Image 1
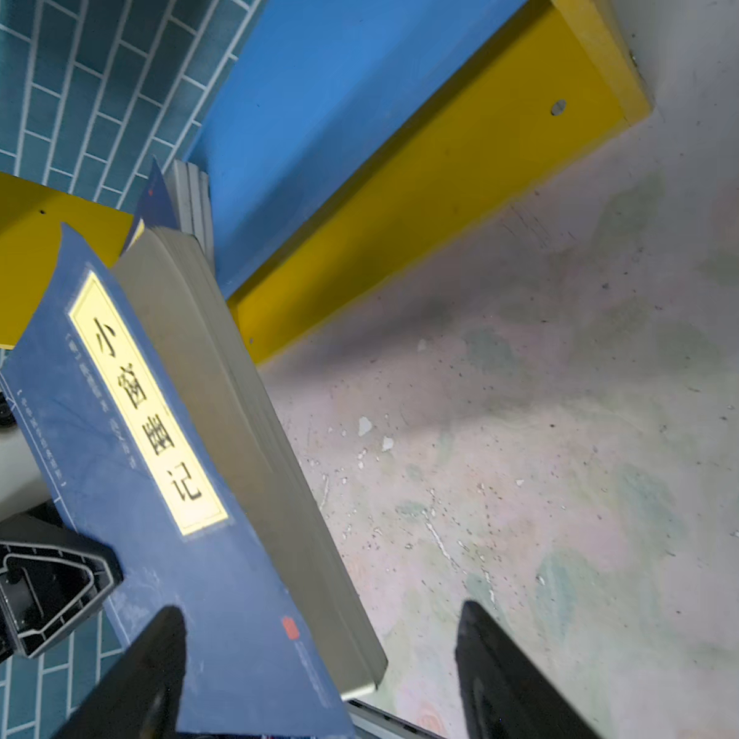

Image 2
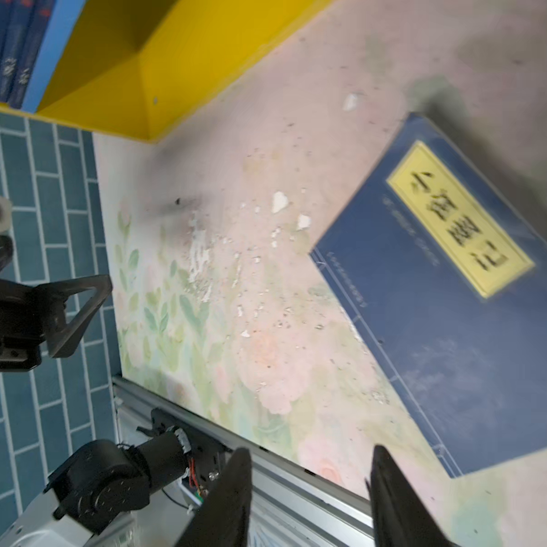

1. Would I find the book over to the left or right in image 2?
left
